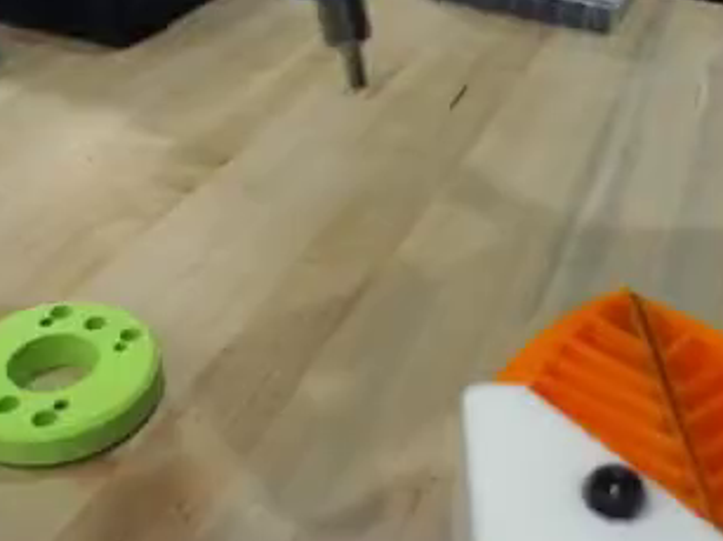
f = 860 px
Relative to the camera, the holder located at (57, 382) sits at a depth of 402 mm.
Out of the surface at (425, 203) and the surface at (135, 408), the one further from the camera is the surface at (425, 203).
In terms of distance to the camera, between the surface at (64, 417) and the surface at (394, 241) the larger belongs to the surface at (394, 241).
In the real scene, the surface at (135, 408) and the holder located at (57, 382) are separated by 50 mm, point to point.
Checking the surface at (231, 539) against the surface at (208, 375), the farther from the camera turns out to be the surface at (208, 375).
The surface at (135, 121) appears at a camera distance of 614 mm.
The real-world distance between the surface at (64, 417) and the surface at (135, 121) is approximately 303 mm.
